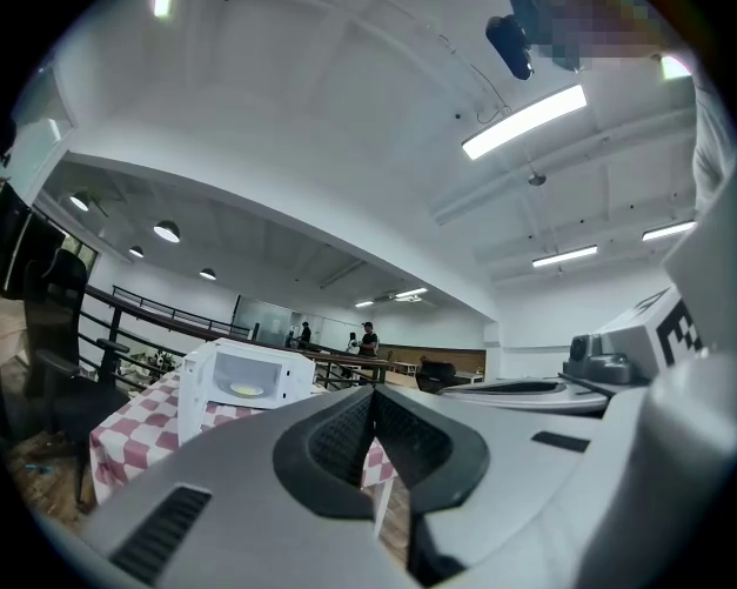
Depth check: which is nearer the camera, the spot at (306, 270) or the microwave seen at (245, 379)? microwave seen at (245, 379)
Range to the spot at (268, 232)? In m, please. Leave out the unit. 3.581
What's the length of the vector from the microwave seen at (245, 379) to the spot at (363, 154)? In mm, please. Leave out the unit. 2863
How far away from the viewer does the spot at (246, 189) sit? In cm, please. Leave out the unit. 130.5
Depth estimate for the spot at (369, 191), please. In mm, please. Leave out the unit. 2169
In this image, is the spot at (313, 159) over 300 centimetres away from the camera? no
